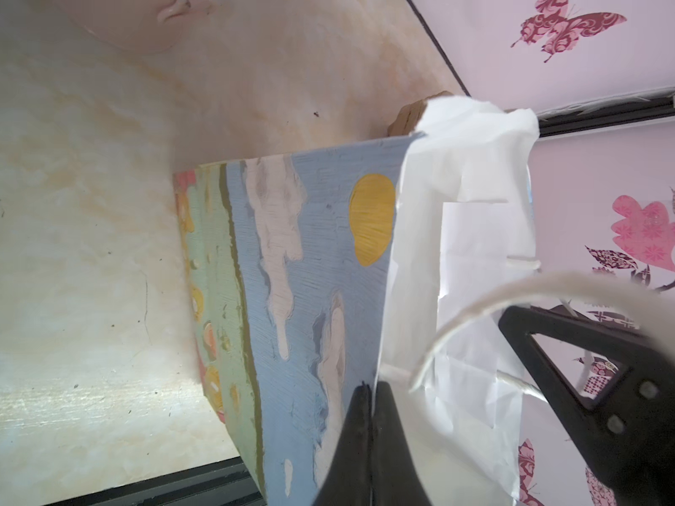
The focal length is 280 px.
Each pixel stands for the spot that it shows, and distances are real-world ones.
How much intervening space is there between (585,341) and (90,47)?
1.291ft

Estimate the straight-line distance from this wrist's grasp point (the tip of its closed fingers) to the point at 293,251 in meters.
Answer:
0.063

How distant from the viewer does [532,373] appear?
0.146 m

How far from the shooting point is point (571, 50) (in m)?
0.537

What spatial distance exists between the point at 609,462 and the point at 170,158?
1.220 ft

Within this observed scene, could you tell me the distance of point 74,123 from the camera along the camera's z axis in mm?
245

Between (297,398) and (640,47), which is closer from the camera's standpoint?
(297,398)

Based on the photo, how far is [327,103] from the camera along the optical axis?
39.6cm

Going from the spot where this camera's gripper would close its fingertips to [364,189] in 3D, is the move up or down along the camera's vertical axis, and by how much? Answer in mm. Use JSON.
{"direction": "up", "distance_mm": 65}

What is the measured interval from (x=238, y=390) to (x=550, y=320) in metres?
0.200

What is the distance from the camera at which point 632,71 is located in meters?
0.532

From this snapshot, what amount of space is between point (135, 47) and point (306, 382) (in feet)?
0.997

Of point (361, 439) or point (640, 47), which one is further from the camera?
point (640, 47)

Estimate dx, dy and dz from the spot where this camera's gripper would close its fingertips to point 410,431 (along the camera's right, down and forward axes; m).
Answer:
(0.041, 0.069, 0.101)

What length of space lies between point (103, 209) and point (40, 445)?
0.178 meters

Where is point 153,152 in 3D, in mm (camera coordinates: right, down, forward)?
(-168, -88, 278)

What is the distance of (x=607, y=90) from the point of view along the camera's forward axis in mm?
592

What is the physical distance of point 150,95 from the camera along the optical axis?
0.894ft

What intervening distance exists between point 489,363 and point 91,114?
35.3cm

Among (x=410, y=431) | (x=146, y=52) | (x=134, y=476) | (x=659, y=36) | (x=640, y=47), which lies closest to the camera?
(x=410, y=431)

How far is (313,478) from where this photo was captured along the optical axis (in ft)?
0.430

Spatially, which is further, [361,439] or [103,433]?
[103,433]

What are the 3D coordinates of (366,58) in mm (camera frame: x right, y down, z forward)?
(48, -290, 437)

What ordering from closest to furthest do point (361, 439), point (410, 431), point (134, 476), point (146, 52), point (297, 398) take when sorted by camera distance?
point (361, 439)
point (297, 398)
point (410, 431)
point (146, 52)
point (134, 476)

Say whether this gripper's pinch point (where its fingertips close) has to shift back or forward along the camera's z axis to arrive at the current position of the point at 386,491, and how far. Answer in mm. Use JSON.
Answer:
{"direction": "back", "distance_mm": 38}

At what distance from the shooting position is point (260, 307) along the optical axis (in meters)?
0.160

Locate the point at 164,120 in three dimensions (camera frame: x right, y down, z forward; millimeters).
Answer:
(-161, -117, 281)
